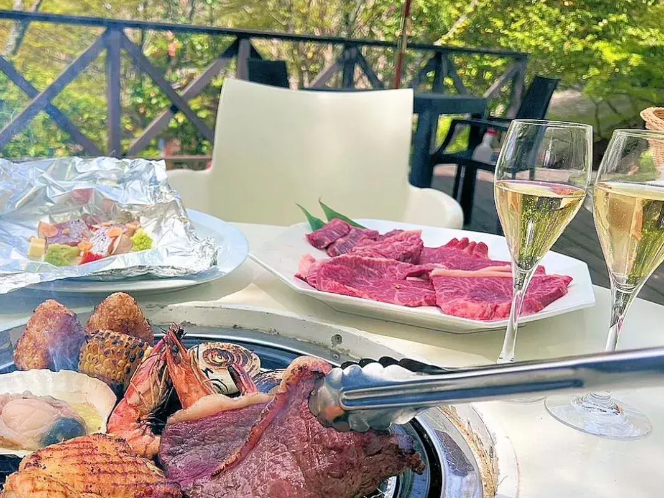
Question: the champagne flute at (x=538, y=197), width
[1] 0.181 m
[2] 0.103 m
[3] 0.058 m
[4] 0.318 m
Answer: 3

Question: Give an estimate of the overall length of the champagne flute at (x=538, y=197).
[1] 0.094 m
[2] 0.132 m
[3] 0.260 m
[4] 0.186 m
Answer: 4

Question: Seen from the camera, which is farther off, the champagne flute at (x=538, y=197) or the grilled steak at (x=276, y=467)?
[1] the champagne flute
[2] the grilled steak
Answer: 1

